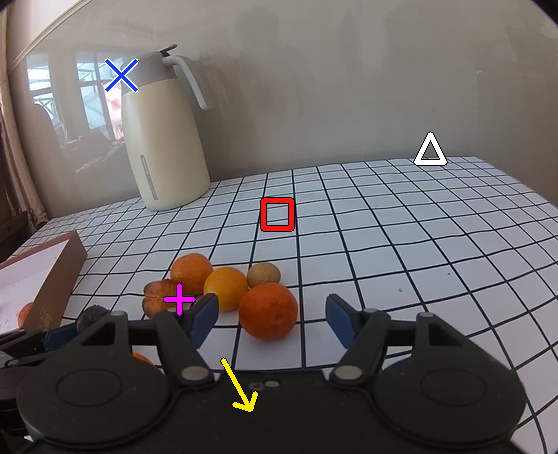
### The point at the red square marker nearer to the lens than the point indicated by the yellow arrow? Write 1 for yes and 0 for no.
0

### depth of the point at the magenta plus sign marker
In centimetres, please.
20.4

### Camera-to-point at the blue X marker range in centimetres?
31.3

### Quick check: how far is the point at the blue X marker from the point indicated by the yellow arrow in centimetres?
47.3

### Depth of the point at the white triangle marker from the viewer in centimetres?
46.0

